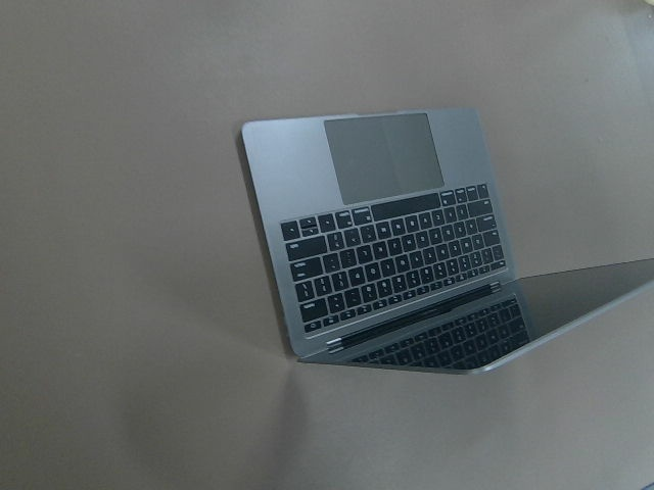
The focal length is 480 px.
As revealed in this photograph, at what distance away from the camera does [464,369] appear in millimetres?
244

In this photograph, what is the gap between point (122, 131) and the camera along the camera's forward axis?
37.1 cm

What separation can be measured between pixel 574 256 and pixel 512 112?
0.696 ft

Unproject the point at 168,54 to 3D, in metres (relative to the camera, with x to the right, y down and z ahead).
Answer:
(-0.133, -0.162, 0.397)

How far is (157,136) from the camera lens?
15.13 inches

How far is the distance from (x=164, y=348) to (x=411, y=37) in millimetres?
426

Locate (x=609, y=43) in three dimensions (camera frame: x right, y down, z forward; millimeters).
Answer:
(457, -332, 766)

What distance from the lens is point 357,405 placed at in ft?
1.46

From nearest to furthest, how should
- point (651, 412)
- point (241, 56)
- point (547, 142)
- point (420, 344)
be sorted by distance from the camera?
1. point (420, 344)
2. point (241, 56)
3. point (547, 142)
4. point (651, 412)

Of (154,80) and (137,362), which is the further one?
(154,80)

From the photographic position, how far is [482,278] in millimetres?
536

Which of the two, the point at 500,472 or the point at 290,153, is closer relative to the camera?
the point at 290,153

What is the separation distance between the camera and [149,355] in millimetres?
360

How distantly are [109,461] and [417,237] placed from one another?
1.101 ft

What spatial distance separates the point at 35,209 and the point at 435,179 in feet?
1.23

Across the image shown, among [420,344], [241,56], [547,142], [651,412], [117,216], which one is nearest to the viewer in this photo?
[420,344]

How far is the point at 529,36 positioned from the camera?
0.66m

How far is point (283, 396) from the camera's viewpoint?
40.9 centimetres

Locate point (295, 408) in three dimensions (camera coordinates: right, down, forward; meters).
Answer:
(-0.028, 0.140, 0.413)

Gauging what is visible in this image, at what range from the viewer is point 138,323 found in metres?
0.36

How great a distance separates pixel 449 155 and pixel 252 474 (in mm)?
379

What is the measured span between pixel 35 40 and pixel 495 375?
53.8 cm

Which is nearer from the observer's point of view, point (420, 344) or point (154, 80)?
point (420, 344)
